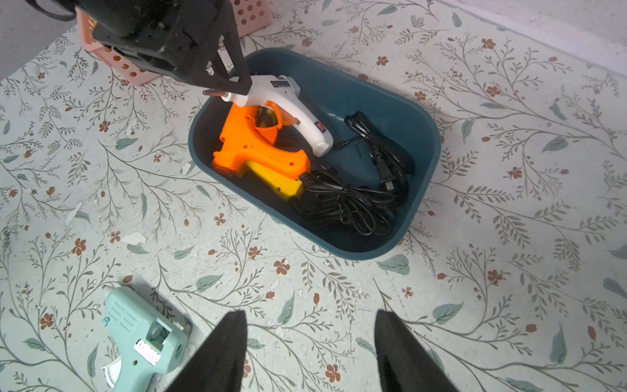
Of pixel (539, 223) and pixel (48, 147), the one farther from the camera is pixel (48, 147).
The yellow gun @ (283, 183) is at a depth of 29.6 centimetres.
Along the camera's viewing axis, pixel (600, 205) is 28.0 centimetres out.
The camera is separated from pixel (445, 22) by 37.3 centimetres.
